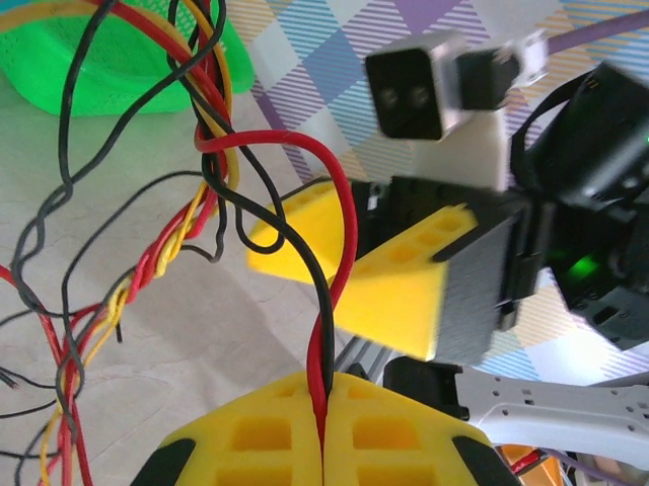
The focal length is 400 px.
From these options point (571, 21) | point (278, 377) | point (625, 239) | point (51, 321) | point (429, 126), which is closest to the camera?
point (429, 126)

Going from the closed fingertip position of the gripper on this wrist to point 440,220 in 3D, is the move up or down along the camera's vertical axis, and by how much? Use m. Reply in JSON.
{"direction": "up", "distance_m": 0.044}

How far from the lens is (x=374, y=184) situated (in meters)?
0.206

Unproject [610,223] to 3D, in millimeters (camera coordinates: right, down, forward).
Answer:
(149, -11, 200)

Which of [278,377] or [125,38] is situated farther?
[125,38]

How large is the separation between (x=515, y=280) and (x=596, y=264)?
96mm

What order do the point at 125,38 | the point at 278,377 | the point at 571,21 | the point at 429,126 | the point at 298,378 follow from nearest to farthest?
the point at 298,378 < the point at 429,126 < the point at 278,377 < the point at 125,38 < the point at 571,21

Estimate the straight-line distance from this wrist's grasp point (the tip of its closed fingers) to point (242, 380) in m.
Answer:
0.316

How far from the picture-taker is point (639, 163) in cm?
18.2

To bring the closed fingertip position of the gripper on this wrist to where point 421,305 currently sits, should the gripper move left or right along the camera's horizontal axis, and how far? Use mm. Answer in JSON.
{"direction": "right", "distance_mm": 31}

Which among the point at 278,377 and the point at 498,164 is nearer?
the point at 498,164

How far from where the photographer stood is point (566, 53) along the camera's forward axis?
532 mm

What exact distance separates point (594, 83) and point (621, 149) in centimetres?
3.5

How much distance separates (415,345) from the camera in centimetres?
12.7

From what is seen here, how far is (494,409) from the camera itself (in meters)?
0.360

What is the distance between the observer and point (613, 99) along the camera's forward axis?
0.594ft

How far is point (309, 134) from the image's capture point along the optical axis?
0.717 m

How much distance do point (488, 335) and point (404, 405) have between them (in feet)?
0.289

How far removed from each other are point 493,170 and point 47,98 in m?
0.343

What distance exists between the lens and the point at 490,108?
0.531 ft

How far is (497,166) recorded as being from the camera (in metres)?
0.176

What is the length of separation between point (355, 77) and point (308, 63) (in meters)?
0.090

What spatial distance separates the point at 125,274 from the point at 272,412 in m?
0.296

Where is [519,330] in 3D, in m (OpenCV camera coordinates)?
(0.336, 0.144, 0.661)

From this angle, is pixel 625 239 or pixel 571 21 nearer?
pixel 625 239

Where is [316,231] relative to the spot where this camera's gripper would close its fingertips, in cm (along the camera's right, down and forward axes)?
(-0.2, -4.1, 9.1)

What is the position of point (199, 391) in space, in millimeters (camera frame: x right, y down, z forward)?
(-103, 127, 342)
